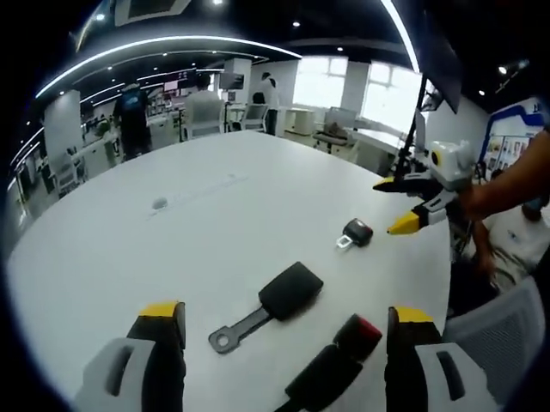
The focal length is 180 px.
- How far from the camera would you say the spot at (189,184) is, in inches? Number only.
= 17.6
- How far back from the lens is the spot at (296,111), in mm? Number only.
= 4090
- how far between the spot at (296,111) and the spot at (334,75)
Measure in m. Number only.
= 1.789
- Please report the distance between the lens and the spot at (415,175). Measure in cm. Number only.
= 26.4
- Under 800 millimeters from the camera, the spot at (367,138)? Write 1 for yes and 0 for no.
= 0
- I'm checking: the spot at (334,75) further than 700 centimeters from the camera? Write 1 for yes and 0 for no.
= 0
